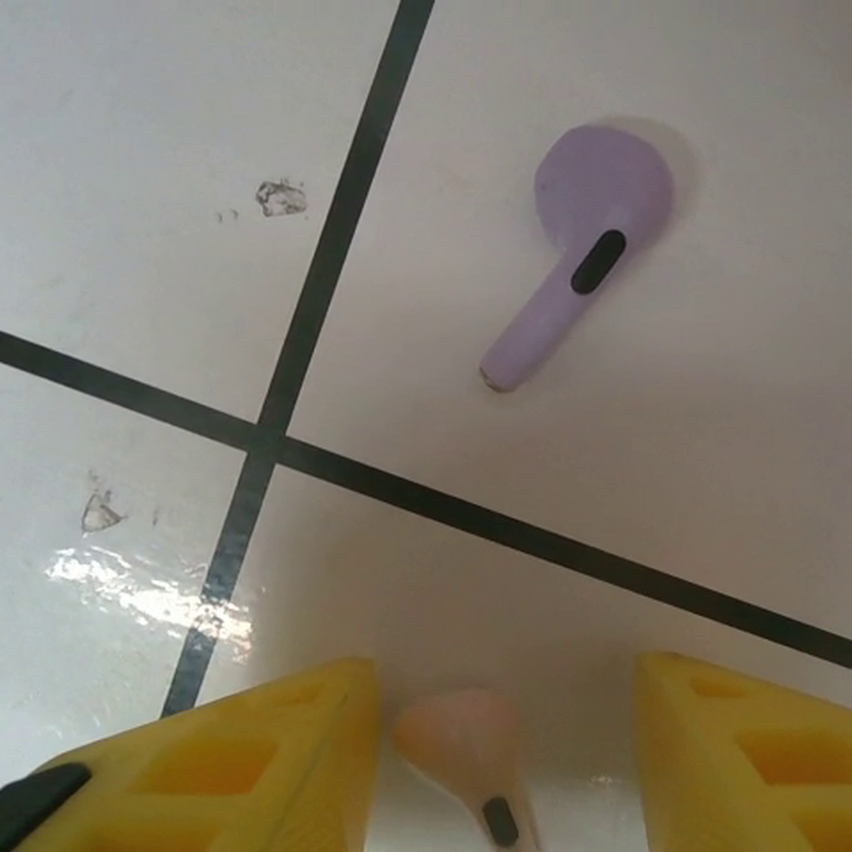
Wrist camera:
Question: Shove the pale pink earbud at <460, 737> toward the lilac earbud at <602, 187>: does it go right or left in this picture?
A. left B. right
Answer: B. right

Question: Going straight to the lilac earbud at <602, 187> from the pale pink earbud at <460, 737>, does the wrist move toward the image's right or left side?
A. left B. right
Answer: B. right

